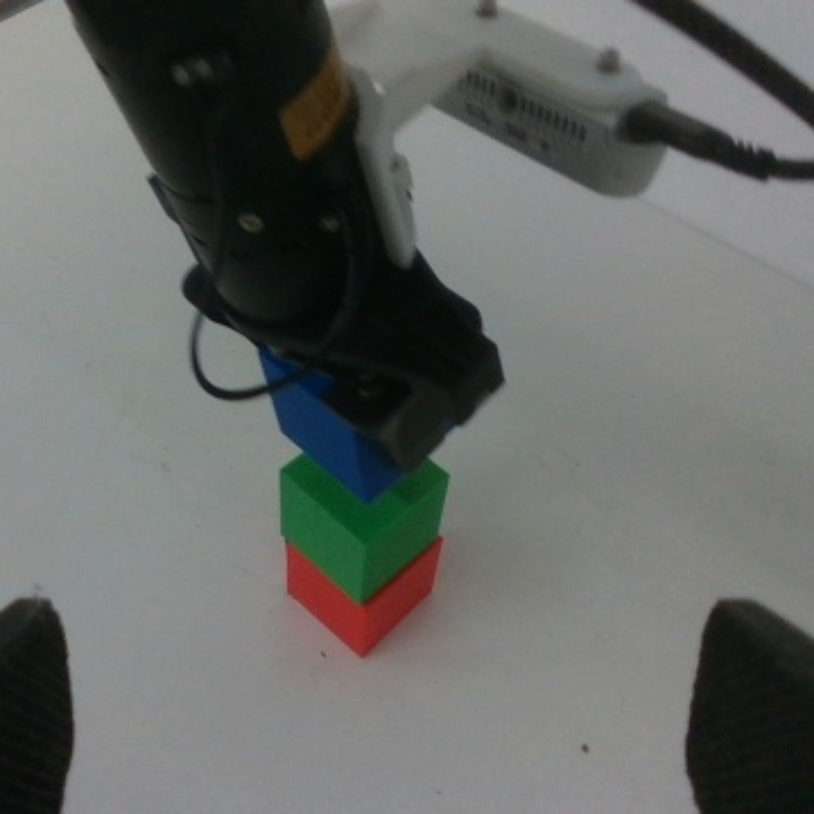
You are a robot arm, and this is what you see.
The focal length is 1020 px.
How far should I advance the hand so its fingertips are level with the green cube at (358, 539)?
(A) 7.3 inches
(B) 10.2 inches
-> (B)
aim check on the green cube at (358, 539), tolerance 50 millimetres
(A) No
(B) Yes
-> (A)
